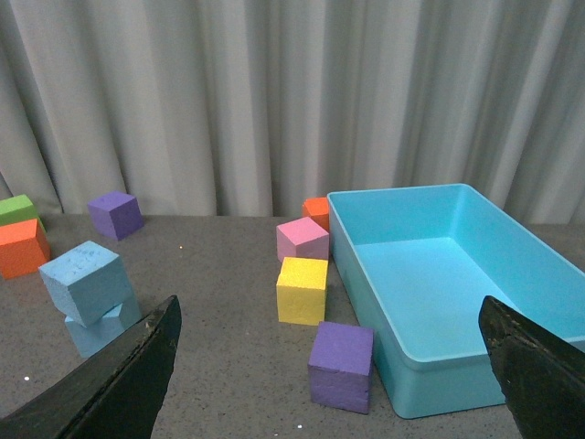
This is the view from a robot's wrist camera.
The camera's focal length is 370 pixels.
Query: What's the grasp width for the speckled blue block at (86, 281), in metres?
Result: 0.080 m.
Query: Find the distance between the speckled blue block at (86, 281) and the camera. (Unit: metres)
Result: 0.370 m.
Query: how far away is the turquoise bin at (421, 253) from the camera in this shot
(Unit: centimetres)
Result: 59.7 cm.
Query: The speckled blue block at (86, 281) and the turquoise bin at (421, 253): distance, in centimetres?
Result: 48.0 cm.
